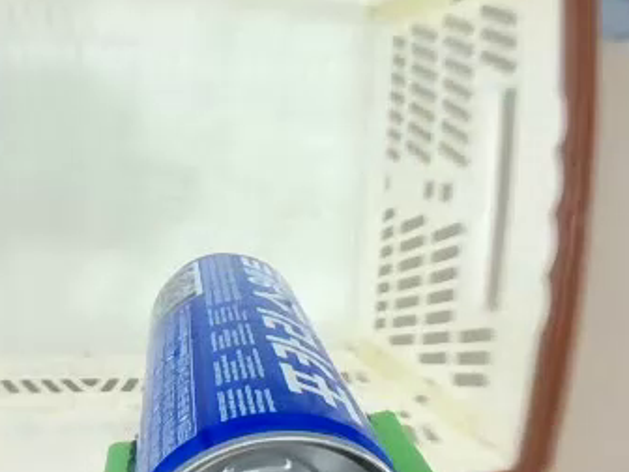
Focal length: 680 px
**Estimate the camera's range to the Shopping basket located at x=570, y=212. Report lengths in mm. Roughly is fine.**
about 274 millimeters

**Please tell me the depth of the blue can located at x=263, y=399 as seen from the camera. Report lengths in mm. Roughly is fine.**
about 125 millimeters

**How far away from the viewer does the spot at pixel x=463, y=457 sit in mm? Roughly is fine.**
about 287 millimeters

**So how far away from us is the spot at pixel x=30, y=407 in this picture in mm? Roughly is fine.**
about 313 millimeters

